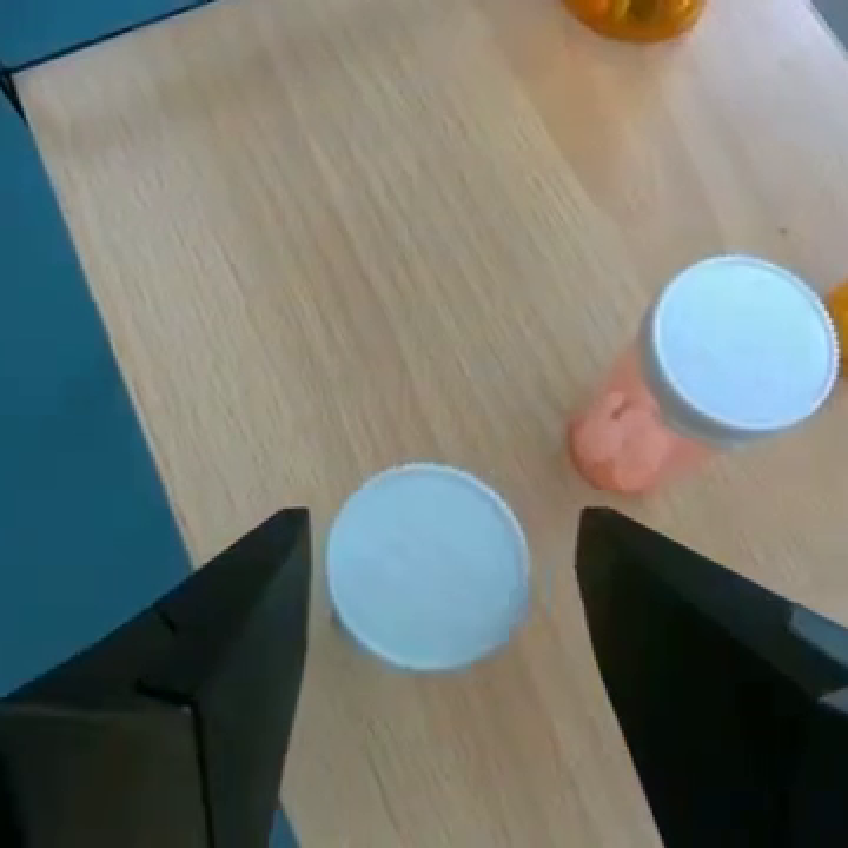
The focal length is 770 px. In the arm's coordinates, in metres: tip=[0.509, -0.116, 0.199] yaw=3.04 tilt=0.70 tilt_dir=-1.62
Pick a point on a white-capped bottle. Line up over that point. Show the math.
White-capped bottle: pixel (425, 561)
Going straight down, the gripper lands at: (466, 553)
Offset right in the image ≈ -0.006 m
Offset up in the image ≈ -0.003 m
Image right, in the arm's axes = (cos(yaw), sin(yaw)) = (cos(3.04), sin(3.04)) = (-0.995, 0.101)
Image up, in the arm's axes = (-sin(yaw), cos(yaw)) = (-0.101, -0.995)
Move = offset right × image right + offset up × image up = -0.006 × (-0.995, 0.101) + (-0.003) × (-0.101, -0.995) = (0.006, 0.002) m
New position = tip + move = (0.509, -0.116) + (0.006, 0.002) = (0.515, -0.114) m
Length of the move = √(0.006² + 0.002²) = 0.006 m
Already lined up (within 0.02 m)? 0.006 < 0.02, so yes
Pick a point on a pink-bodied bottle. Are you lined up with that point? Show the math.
Pink-bodied bottle: pixel (738, 354)
Going straight down, the gripper lands at: (466, 553)
Offset right in the image ≈ 0.038 m
Offset up in the image ≈ 0.025 m
Image right, in the arm's axes = (cos(yaw), sin(yaw)) = (cos(3.04), sin(3.04)) = (-0.995, 0.101)
Image up, in the arm's axes = (-sin(yaw), cos(yaw)) = (-0.101, -0.995)
Move = offset right × image right + offset up × image up = 0.038 × (-0.995, 0.101) + 0.025 × (-0.101, -0.995) = (-0.040, -0.021) m
New position = tip + move = (0.509, -0.116) + (-0.040, -0.021) = (0.469, -0.137) m
Length of the move = √((-0.040)² + (-0.021)²) = 0.045 m
Lined up (within 0.02 m)? 0.045 ≥ 0.02, so no
